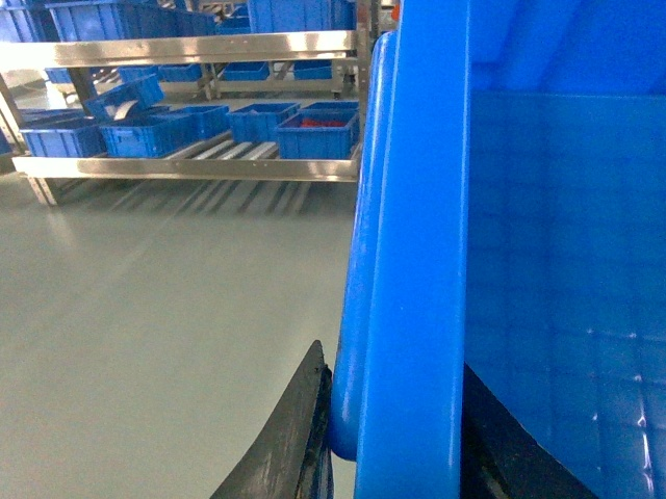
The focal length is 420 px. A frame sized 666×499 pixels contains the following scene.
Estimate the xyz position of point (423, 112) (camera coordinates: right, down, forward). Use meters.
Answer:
(0.015, -0.028, 0.081)

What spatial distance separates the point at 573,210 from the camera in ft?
0.782

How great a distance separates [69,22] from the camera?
6.039 feet

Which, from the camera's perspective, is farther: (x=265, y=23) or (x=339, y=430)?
(x=265, y=23)

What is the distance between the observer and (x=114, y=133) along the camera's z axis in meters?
2.198

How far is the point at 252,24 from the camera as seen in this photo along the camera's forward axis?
61.40 inches

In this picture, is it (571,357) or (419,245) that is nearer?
(419,245)

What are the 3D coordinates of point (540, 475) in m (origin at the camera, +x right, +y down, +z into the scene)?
(0.030, 0.033, 0.063)

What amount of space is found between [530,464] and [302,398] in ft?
0.138

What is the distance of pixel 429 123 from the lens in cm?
8.0

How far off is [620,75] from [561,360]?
0.174 metres

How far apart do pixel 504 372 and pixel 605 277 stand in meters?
0.077

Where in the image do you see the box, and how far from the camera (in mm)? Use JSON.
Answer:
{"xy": [416, 260], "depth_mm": 71}

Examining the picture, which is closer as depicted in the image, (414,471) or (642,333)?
(414,471)

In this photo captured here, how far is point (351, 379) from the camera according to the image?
7.5cm

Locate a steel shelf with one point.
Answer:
[187, 47]

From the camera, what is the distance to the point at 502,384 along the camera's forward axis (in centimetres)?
21.3

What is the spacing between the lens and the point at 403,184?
0.249 feet
